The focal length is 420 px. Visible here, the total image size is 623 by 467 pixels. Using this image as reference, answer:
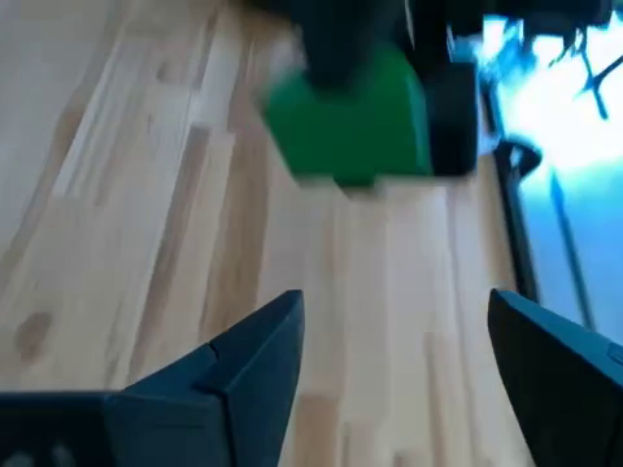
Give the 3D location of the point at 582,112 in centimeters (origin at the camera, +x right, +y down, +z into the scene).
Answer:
(182.1, -81.9, 263.7)

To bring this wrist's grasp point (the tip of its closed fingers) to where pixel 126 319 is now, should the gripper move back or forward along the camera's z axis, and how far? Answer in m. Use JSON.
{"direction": "forward", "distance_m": 0.238}

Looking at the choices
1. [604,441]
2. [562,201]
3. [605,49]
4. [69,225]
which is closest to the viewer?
[604,441]

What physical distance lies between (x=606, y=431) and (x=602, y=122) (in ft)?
11.06

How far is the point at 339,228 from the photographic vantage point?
451 mm

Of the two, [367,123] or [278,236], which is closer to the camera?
[367,123]

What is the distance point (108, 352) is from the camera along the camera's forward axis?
1.087 feet

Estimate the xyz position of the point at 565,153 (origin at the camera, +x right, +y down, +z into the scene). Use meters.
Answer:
(1.496, -0.472, 2.324)

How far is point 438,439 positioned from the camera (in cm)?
38.9

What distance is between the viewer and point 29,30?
0.42m

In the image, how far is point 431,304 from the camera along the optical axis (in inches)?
17.81

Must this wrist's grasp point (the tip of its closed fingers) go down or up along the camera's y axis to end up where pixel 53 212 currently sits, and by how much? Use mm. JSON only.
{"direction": "up", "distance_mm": 36}

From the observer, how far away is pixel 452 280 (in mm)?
477

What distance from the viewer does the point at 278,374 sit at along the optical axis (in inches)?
3.32

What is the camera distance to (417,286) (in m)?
0.46

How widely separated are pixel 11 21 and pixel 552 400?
52.3cm

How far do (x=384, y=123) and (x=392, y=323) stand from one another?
351 millimetres

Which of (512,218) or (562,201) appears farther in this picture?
(562,201)

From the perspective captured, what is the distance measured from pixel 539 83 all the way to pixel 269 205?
2799 mm

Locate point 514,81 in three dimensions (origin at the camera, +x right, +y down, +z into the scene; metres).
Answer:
(1.257, -0.945, 2.476)

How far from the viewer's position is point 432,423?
0.39 metres

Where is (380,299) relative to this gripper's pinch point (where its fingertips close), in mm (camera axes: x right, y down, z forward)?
(50, 49, 326)

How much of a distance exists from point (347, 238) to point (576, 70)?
3.32 m

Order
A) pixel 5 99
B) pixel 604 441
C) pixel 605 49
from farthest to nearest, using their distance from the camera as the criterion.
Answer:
pixel 605 49
pixel 5 99
pixel 604 441

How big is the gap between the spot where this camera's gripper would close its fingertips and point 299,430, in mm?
286

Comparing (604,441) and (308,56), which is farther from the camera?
(308,56)

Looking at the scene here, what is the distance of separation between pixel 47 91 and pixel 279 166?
21.6cm
